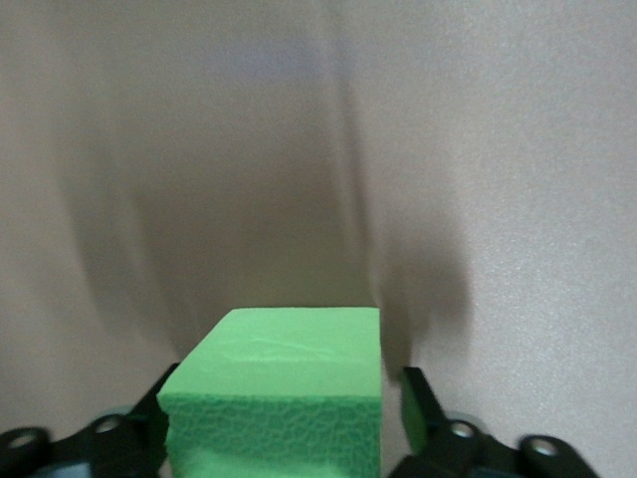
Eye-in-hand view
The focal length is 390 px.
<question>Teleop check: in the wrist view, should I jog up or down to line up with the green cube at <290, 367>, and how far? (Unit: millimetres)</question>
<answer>Up 31 mm</answer>
